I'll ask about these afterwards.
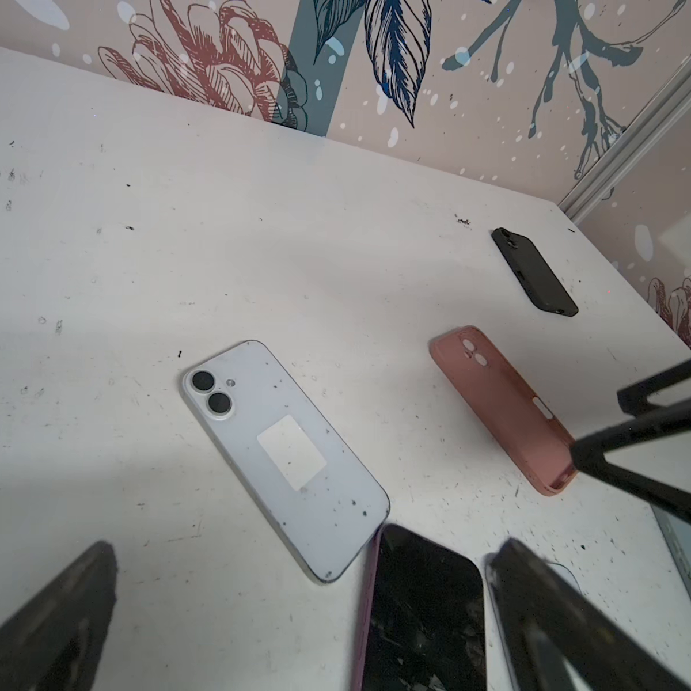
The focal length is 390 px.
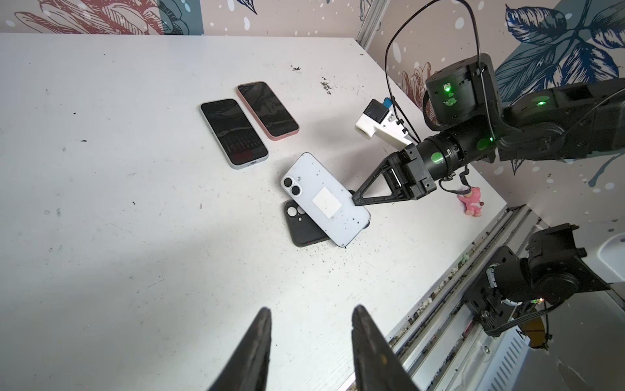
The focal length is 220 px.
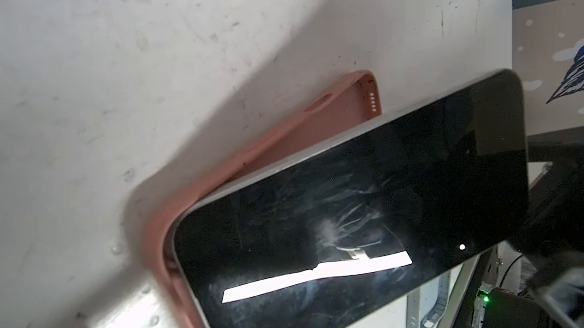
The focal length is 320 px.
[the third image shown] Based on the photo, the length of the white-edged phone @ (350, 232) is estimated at 146 mm.
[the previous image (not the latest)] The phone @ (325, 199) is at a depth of 360 mm.
